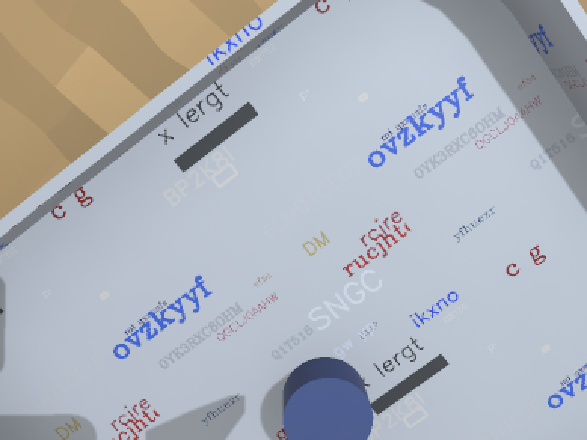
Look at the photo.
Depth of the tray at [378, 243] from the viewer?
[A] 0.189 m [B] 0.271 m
B
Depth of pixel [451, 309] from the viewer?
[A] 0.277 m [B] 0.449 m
A
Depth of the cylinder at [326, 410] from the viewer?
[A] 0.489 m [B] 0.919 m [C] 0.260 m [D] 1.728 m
C
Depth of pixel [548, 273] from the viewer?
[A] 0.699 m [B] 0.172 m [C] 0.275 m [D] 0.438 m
C
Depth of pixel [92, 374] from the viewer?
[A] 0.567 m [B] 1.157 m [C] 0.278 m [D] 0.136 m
C
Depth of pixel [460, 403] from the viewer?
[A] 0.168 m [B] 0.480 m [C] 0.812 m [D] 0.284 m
D
